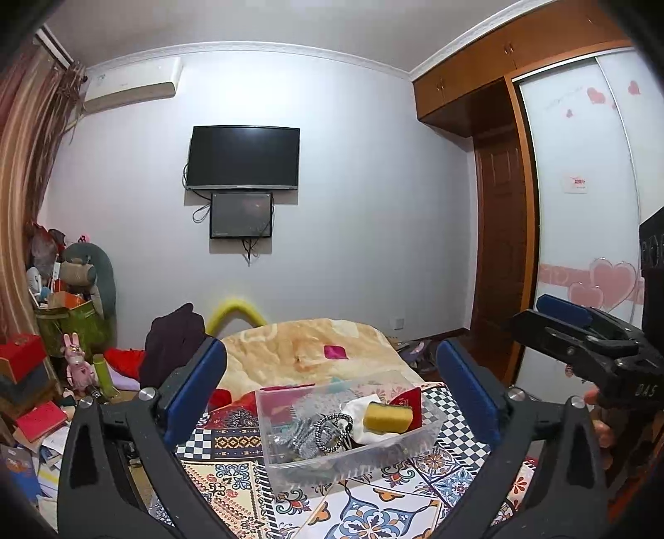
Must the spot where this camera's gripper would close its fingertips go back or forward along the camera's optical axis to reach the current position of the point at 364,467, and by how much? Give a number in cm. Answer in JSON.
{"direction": "forward", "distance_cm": 13.6}

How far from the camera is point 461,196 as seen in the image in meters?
2.189

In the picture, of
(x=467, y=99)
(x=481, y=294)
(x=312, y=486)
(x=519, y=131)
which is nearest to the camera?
(x=312, y=486)

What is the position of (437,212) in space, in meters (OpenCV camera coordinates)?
(0.930, -0.495, 2.092)

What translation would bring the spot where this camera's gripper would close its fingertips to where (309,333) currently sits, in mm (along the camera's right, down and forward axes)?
(-88, 220, 829)

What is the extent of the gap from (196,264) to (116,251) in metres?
0.633

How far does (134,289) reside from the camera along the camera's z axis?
1338 mm

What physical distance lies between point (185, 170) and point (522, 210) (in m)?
2.576

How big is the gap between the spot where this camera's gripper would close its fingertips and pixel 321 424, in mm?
250

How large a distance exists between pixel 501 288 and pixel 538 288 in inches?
35.47

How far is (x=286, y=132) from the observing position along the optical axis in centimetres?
151.5

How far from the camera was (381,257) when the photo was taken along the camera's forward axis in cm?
193.9

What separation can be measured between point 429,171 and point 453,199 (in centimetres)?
37.0

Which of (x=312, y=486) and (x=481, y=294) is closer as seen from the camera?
(x=312, y=486)

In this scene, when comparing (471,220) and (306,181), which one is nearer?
(306,181)

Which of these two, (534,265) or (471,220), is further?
(471,220)

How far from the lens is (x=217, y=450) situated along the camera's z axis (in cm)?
29.7

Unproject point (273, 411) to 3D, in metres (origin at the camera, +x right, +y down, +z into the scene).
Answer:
(-0.100, 0.242, 0.373)

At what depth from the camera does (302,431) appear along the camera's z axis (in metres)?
0.287

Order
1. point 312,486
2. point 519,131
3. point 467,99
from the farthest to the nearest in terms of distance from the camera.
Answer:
point 467,99 → point 519,131 → point 312,486

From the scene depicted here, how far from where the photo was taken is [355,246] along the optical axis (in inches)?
73.04

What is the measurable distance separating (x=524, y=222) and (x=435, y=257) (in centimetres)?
87.7

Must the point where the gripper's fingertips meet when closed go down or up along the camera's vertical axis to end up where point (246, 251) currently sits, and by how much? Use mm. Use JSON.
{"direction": "up", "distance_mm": 140}

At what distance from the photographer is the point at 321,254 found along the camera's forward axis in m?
1.776

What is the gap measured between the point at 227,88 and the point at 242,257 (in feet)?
4.111

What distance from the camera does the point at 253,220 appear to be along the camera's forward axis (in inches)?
59.90

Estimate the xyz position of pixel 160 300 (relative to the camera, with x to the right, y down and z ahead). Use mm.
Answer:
(-1149, 220, 1419)
